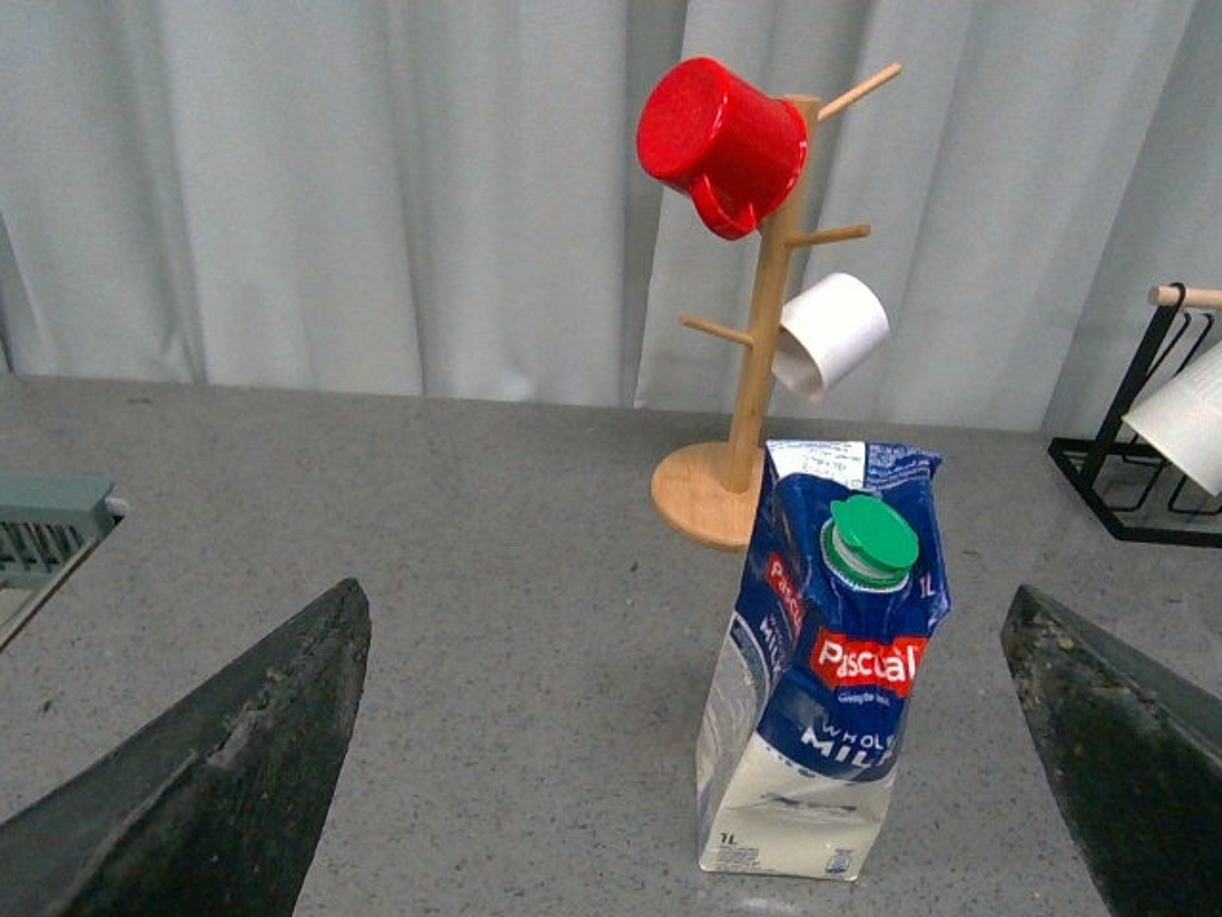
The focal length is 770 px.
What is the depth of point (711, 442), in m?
0.664
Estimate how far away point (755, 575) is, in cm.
32.1
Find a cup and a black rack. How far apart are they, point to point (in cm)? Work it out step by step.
Cup: at (722, 142), depth ≈ 38.5 cm
Black rack: at (1165, 520), depth ≈ 60.5 cm
Difference across the image ≈ 43.9 cm
Depth difference = 60.5 - 38.5 = 22.0 cm
Total distance = √(difference across the image² + depth difference²) = √(43.9² + 22.0²) = 49.1 cm
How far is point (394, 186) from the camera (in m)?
0.604
